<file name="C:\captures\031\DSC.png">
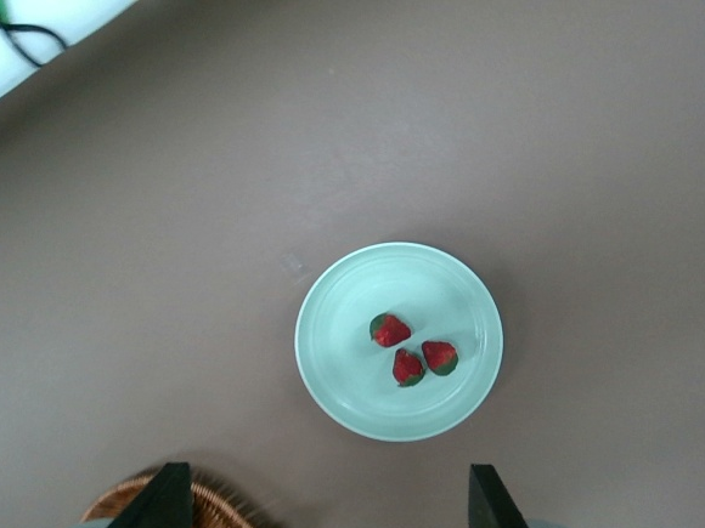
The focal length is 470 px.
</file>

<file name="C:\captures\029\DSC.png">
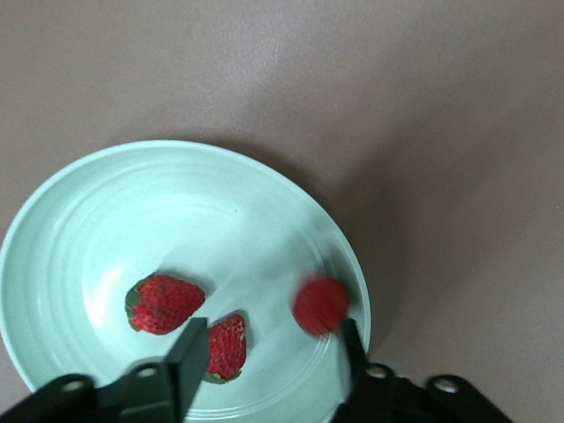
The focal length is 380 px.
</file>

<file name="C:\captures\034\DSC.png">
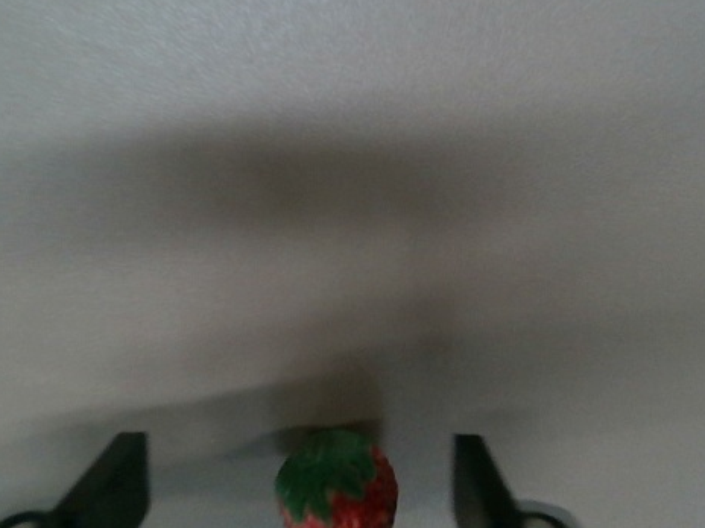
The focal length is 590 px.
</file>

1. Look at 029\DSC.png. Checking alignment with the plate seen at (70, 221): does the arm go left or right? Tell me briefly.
Left!
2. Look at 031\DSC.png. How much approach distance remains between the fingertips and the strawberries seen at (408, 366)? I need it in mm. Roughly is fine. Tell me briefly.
275 millimeters.
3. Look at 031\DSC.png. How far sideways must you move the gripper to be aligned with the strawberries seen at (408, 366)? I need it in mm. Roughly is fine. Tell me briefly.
55 millimeters to the right to line up with the strawberries seen at (408, 366).
